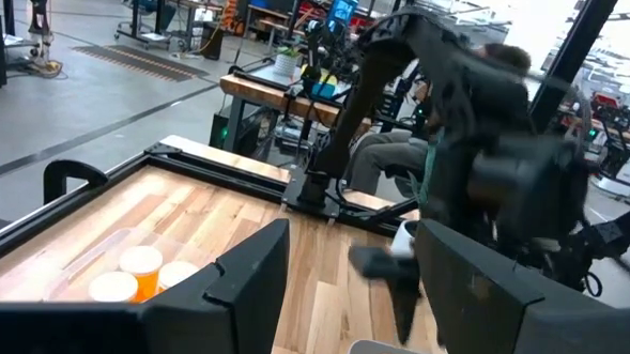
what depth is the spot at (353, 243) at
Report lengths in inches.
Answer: Maybe 27.0 in.
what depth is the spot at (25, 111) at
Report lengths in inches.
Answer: Maybe 103.6 in.
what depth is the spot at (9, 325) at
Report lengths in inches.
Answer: Maybe 1.4 in.
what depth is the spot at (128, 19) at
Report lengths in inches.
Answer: Maybe 222.9 in.
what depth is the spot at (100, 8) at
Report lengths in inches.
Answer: Maybe 220.4 in.
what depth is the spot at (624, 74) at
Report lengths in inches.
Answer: Maybe 157.1 in.
